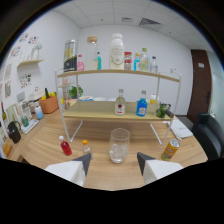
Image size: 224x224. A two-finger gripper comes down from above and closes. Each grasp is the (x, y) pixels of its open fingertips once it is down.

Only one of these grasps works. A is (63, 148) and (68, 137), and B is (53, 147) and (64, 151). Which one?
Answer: A

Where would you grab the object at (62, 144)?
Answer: [[56, 143], [70, 142]]

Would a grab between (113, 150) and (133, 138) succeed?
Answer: Yes

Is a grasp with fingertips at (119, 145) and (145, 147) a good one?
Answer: No

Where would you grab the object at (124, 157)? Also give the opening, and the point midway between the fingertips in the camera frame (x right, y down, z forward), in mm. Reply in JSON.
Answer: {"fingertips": [[107, 140], [132, 141]], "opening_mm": 84, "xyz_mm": [26, 95, 280]}

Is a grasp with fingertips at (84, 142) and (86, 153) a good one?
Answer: Yes

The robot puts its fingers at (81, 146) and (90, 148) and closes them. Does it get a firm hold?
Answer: Yes

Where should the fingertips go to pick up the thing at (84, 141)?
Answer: [[81, 148], [91, 146]]

